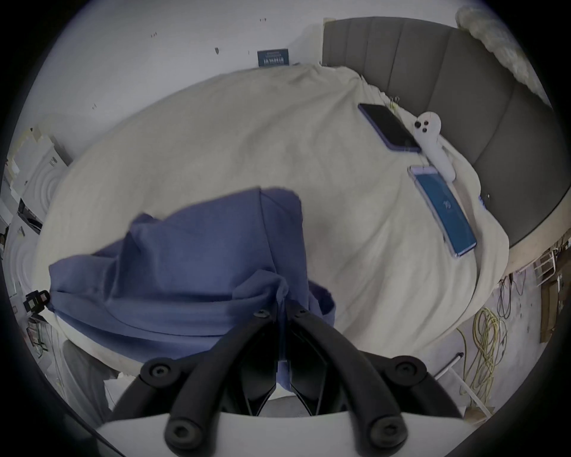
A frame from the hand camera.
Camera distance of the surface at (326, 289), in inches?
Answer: 5.3 inches
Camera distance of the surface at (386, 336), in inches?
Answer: 4.5 inches
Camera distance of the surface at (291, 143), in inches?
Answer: 9.2 inches
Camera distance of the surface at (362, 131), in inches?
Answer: 9.9 inches
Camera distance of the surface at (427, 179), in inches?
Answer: 7.5 inches
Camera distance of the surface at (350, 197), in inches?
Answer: 7.3 inches
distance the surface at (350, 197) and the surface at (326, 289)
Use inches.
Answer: 4.3 inches
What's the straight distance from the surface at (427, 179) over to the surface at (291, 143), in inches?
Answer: 8.6 inches
